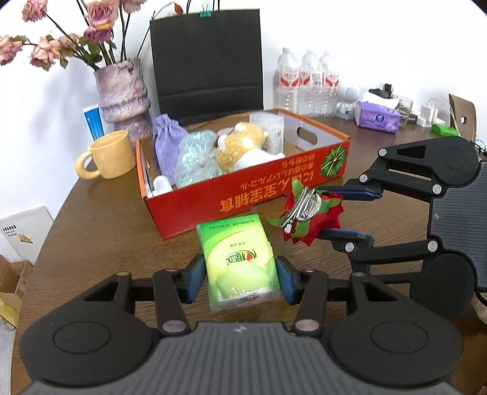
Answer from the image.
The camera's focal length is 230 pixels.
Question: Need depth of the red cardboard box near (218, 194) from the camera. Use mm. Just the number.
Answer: 281

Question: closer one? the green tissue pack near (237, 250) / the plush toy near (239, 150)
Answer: green tissue pack

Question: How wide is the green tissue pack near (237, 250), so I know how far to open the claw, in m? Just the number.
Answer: 0.045

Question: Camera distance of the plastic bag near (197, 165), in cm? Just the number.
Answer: 34.8

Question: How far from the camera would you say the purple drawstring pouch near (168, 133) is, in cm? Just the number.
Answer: 39.4

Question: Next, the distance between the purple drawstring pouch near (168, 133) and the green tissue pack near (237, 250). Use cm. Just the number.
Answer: 32.1

